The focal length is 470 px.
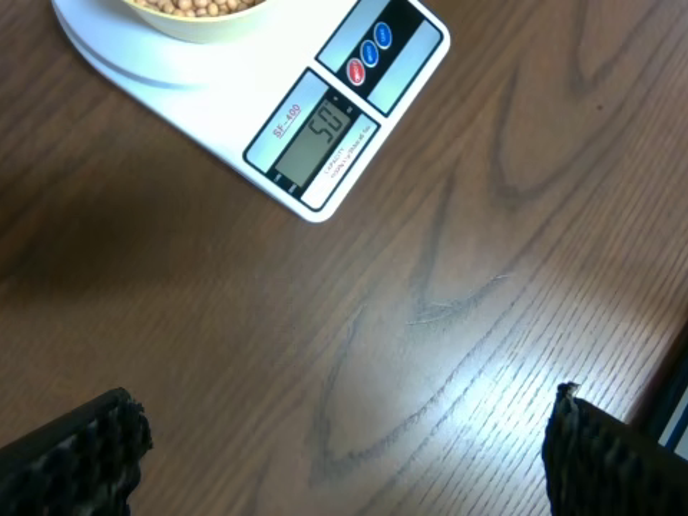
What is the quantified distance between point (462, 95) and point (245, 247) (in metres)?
0.173

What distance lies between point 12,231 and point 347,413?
225 millimetres

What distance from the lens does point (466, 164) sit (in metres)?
0.305

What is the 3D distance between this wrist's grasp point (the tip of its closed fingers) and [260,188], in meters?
0.197

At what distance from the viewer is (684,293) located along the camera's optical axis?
0.320m

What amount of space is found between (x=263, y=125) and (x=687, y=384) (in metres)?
0.315

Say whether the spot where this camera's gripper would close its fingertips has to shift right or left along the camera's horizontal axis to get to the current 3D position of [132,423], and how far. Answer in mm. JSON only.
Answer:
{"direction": "left", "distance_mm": 45}

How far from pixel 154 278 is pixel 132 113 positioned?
0.101m

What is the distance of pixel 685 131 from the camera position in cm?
32.6

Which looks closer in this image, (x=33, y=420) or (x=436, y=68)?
(x=33, y=420)

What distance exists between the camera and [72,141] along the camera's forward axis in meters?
0.277

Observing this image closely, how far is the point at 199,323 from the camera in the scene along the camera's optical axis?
28.0cm

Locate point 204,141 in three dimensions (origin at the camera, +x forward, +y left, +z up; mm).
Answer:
(264, 79, 66)

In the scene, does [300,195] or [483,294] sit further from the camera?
[483,294]

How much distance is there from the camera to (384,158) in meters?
0.299

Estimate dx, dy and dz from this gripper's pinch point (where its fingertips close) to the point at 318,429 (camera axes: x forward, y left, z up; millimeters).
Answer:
(191, 16, -71)

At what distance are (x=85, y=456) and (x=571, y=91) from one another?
0.345 meters

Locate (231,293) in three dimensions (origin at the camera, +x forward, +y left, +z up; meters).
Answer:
(0.284, 0.068, -0.021)

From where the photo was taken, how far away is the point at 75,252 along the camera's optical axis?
274 millimetres

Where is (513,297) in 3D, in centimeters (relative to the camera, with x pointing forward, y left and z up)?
(30.5, -11.2, -2.6)

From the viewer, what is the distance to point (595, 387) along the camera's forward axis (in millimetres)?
309

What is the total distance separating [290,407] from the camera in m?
0.284

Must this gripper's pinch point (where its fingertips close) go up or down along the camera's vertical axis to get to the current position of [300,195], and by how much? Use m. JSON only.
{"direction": "up", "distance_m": 0.070}

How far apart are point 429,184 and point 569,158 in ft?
0.334
